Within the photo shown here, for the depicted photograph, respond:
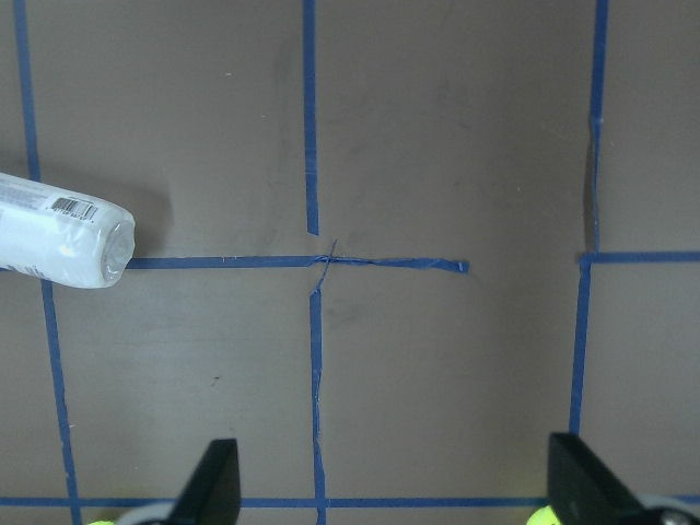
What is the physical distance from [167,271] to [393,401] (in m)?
0.24

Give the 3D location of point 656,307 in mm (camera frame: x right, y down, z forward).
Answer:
(270, 38, 448)

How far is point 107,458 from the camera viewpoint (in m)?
0.49

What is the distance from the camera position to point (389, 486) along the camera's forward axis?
487 millimetres

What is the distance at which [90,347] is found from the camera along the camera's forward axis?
47.0 centimetres

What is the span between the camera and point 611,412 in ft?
1.53

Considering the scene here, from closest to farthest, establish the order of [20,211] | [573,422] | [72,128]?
[20,211]
[72,128]
[573,422]

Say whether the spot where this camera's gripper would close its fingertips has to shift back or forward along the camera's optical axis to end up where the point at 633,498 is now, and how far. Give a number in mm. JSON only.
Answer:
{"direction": "back", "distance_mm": 48}

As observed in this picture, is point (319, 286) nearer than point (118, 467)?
Yes

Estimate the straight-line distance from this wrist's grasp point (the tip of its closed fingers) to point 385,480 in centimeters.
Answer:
35.9

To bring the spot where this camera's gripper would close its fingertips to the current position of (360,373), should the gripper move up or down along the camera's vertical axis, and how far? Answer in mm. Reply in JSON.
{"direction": "down", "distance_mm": 43}

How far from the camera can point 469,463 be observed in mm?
480

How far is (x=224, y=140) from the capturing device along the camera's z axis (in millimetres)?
432

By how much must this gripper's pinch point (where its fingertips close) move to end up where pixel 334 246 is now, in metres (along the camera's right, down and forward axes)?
(-0.027, -0.073, 0.286)

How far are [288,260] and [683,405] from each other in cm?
38.4

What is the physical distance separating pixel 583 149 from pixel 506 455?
0.937ft

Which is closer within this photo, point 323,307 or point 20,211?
point 20,211

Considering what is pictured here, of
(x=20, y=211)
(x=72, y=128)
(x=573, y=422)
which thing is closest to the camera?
(x=20, y=211)

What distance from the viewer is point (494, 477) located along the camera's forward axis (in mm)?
482

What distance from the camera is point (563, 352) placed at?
1.501 ft

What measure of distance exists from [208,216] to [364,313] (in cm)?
16.2

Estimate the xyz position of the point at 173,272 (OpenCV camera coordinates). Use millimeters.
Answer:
(-159, 8, 455)

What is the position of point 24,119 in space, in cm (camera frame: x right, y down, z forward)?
(-28.1, -12.4, 43.4)

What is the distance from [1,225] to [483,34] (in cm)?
40.2

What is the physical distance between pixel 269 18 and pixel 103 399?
0.38m

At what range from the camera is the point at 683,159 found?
42.4cm
